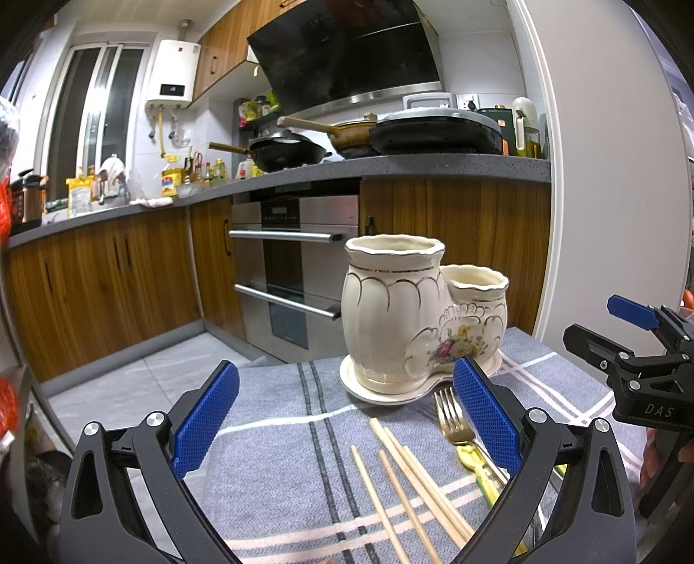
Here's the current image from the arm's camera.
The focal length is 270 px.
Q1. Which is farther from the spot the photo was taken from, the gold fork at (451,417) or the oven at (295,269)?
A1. Between the gold fork at (451,417) and the oven at (295,269), the more distant from the lens is the oven.

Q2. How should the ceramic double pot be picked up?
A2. Grip it gently but securely around its body and keep it upright, since ceramic can chip or break.

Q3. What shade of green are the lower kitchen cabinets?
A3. They're brown wood, not green.

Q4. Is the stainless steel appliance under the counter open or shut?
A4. Shut.

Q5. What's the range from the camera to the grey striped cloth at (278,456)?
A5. The camera sees the grey striped cloth at (278,456) at a depth of 18.9cm.

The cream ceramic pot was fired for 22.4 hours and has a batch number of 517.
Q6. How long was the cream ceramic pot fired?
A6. The cream ceramic pot was fired for 22.4 hours.

